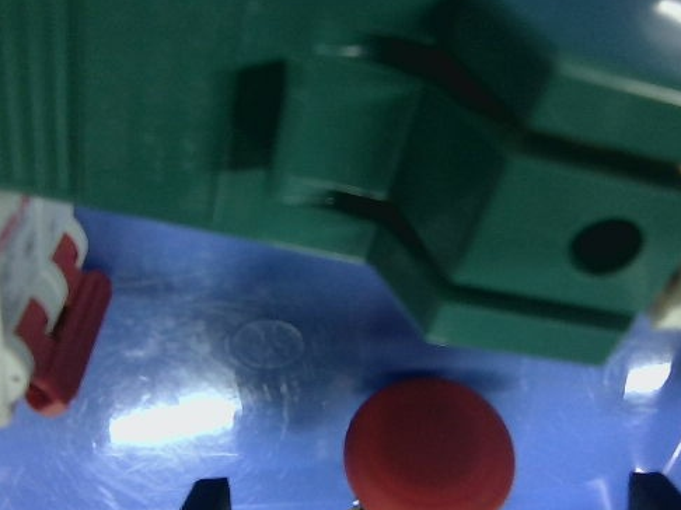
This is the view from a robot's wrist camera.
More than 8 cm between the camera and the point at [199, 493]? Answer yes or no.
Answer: Yes
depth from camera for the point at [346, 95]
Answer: That's 7.7 cm.
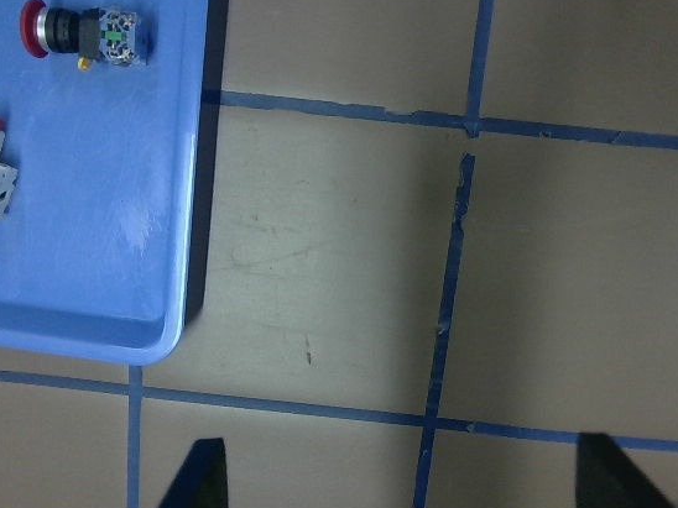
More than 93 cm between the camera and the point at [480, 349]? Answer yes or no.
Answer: No
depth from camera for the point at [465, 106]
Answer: That's 40.5 cm.
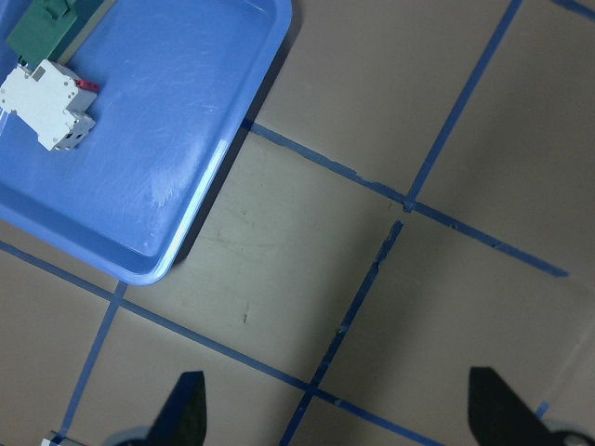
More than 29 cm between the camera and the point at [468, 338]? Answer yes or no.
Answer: Yes
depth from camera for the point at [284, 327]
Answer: That's 48.0 cm.
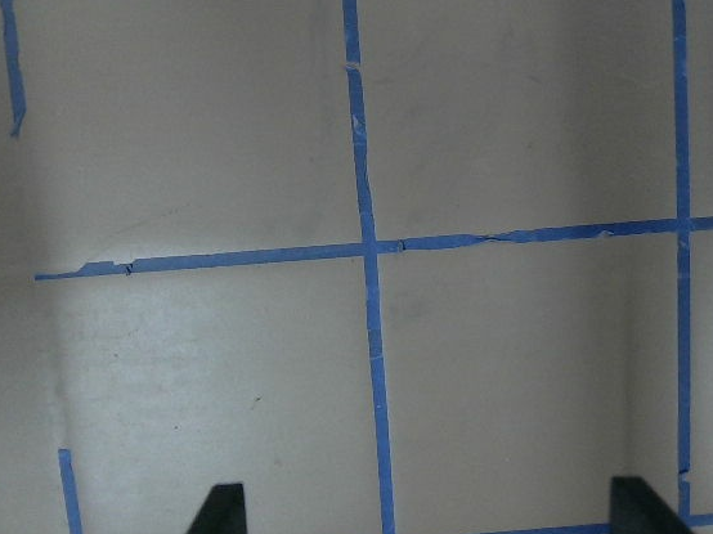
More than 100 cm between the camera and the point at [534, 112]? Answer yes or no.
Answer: No
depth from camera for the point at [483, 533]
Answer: That's 47.1 cm.
